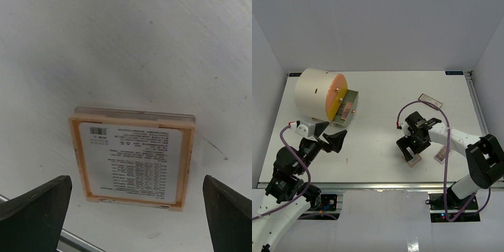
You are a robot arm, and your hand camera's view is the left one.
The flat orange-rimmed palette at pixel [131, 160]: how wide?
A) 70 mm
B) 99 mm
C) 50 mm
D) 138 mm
A
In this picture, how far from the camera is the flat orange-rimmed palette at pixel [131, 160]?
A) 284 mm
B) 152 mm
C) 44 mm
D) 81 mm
B
